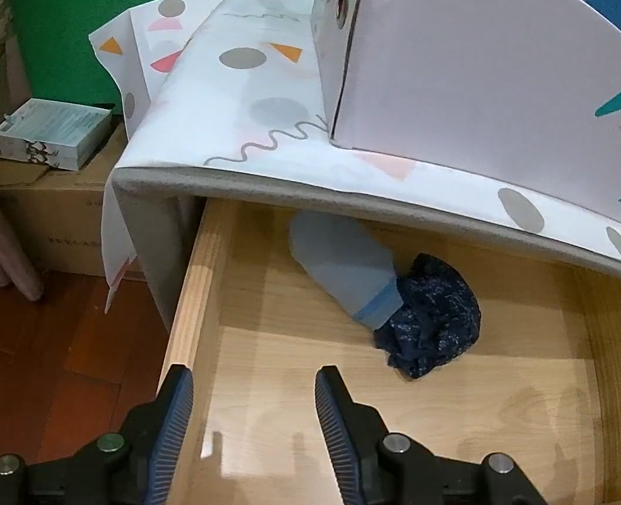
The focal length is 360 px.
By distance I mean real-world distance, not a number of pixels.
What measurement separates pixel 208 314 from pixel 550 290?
364 mm

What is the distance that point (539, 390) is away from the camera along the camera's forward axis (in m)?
0.271

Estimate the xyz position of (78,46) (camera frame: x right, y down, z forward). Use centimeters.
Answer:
(-35.3, -34.5, 42.3)

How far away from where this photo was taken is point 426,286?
0.268m

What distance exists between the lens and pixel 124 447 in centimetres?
6.6

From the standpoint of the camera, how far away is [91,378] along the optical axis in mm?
488

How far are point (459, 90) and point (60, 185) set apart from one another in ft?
1.652

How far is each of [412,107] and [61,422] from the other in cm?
62.1

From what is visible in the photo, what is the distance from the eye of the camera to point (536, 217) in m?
0.174

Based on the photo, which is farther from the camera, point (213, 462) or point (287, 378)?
point (287, 378)

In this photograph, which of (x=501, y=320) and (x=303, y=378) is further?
(x=501, y=320)

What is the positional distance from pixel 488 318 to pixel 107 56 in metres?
0.511

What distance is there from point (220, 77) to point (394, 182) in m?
0.124

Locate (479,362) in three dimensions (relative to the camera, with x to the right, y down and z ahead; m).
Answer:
(0.149, 0.091, 0.277)

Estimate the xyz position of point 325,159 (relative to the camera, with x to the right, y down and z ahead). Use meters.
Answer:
(0.008, -0.043, 0.164)

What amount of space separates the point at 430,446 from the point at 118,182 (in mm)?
264

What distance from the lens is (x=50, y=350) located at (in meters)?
0.494

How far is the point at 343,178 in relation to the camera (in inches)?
6.24

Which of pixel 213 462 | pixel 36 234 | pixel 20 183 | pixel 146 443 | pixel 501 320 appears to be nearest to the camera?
pixel 146 443

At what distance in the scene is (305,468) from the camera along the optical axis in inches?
8.16

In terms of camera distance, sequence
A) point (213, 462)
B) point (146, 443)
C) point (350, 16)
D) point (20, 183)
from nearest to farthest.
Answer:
point (146, 443) → point (350, 16) → point (213, 462) → point (20, 183)

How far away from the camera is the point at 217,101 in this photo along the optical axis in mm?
181

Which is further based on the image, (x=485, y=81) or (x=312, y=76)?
(x=312, y=76)
